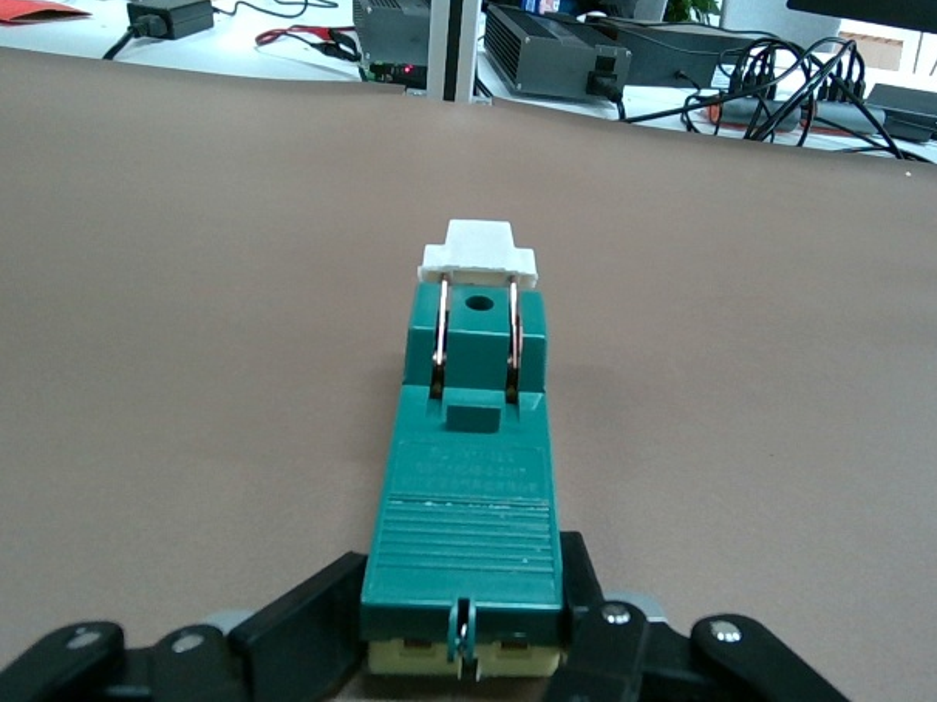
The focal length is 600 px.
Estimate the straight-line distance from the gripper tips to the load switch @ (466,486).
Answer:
approx. 33 mm
